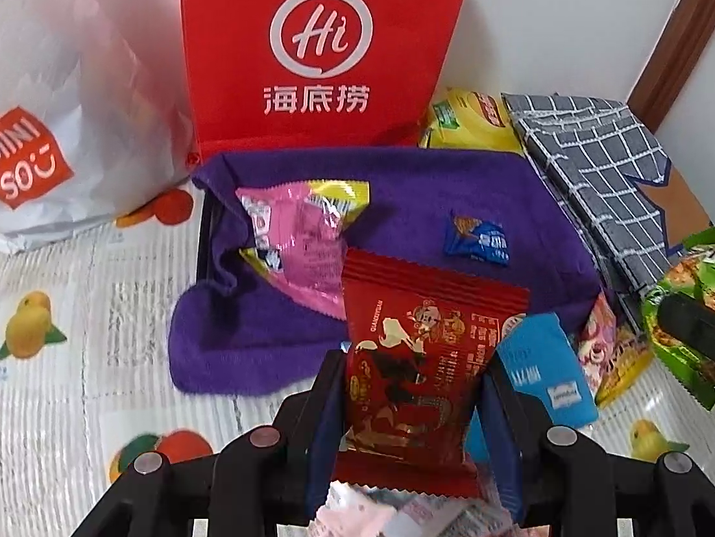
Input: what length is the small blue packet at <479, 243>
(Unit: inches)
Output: 2.3
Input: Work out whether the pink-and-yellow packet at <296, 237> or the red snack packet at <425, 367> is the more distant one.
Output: pink-and-yellow packet
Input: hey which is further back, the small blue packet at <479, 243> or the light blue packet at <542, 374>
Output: small blue packet
